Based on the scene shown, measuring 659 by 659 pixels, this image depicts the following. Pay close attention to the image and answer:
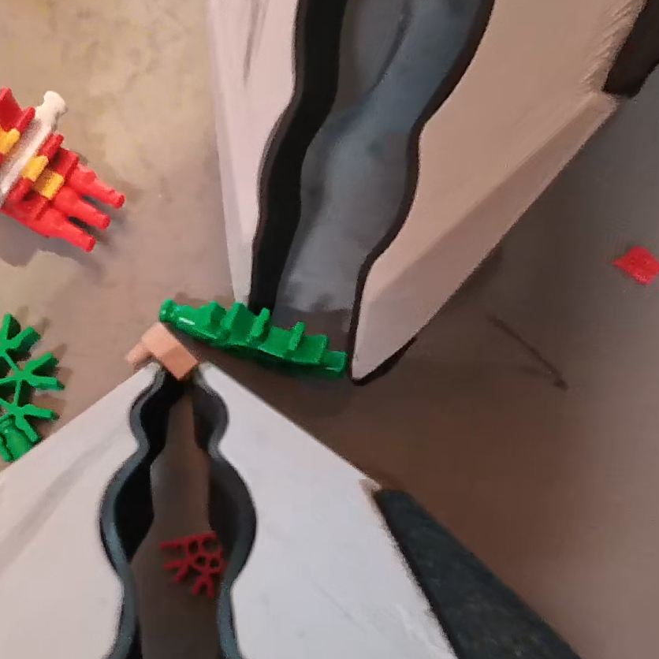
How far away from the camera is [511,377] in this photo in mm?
164

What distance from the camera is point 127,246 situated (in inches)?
6.20

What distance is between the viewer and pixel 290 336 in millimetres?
142

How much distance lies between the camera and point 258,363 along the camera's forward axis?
0.15 metres

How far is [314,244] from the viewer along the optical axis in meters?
0.17

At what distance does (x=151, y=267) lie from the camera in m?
0.16

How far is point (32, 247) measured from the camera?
0.502 feet

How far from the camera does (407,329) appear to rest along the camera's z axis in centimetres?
13.3
